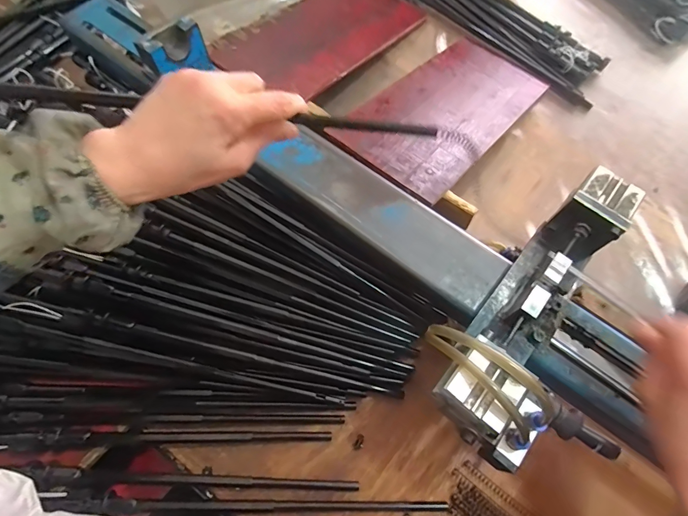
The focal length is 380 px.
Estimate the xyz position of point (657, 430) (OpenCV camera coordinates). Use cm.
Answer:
(25.8, 14.2, 29.6)

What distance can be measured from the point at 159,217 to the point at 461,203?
0.354 metres

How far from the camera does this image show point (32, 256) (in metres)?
0.255

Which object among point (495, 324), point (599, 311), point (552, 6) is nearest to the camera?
point (495, 324)

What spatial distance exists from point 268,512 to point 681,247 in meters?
0.616

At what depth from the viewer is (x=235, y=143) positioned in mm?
272

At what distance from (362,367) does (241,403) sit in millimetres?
140

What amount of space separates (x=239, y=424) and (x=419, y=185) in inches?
13.39

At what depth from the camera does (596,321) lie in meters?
0.366

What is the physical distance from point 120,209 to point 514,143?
1.739 ft

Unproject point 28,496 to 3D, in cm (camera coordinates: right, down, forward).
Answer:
(-18.2, 13.8, 22.2)

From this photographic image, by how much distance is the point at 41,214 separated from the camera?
0.744ft

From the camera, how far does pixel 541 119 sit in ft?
1.953

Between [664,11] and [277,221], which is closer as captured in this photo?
[277,221]

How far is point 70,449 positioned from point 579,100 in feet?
2.711

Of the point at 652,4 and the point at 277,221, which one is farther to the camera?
the point at 652,4

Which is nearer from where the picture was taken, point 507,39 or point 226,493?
point 226,493

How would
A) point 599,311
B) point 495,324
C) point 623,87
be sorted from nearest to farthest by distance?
point 495,324 → point 599,311 → point 623,87

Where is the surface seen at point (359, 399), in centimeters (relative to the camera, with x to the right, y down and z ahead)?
(1.9, 16.0, 42.1)

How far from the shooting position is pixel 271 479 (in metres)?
0.394

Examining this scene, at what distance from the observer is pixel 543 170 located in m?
0.555

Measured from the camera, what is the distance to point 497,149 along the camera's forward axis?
1.846ft

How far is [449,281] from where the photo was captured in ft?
1.394
